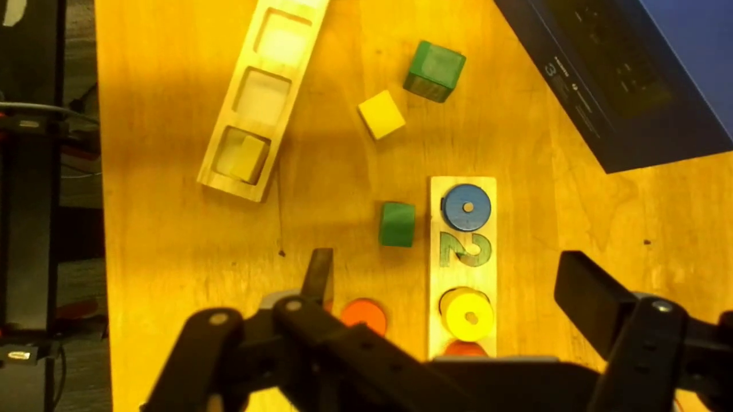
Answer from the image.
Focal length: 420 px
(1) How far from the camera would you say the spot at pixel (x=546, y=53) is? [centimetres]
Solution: Approximately 32.6 cm.
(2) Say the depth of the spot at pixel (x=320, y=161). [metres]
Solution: Approximately 0.343 m.
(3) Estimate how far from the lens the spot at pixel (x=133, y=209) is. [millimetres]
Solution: Approximately 338 mm.
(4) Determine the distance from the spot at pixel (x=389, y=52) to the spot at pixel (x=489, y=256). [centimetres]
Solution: Approximately 18.5 cm.
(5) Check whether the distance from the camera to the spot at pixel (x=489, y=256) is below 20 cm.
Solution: No.
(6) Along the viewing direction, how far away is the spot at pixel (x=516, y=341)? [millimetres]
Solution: Approximately 346 mm.
